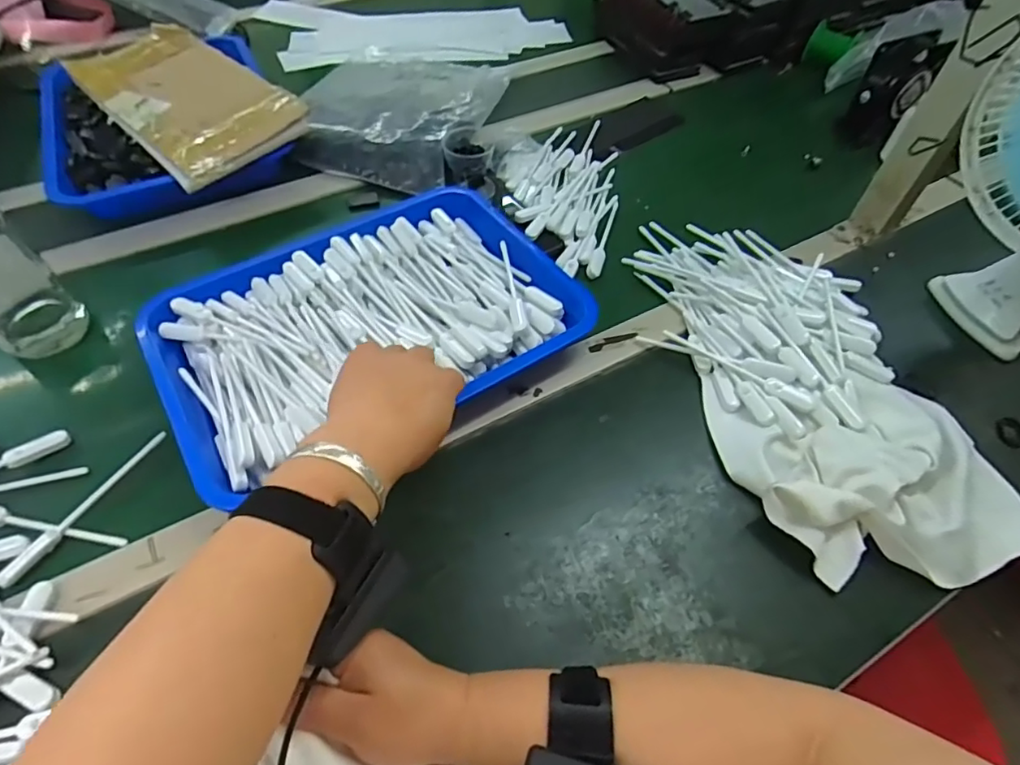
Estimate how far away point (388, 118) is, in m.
0.756
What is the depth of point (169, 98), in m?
0.659
